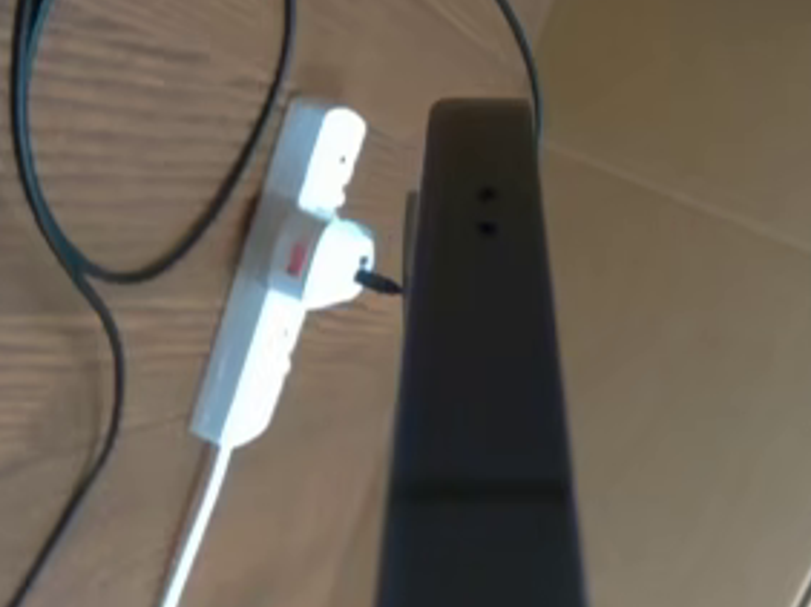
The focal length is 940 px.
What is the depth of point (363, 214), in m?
0.66
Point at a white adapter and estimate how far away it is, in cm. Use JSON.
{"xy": [309, 251], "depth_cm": 49.9}
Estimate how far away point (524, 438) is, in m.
0.08
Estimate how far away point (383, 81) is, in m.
0.60
